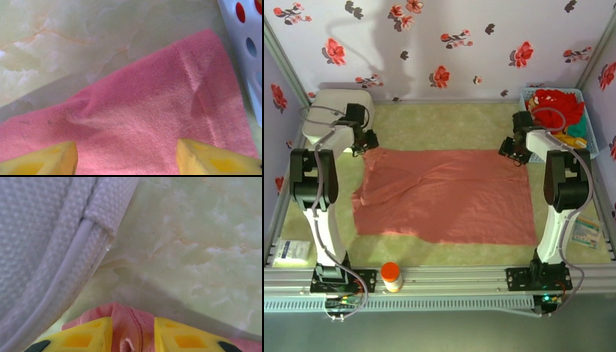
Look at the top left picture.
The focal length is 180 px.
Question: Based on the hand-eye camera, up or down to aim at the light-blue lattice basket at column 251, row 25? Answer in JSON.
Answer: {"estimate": "up"}

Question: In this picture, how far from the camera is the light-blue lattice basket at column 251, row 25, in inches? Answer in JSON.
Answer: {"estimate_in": 2.7}

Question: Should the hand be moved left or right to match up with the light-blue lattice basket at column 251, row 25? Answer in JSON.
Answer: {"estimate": "right"}

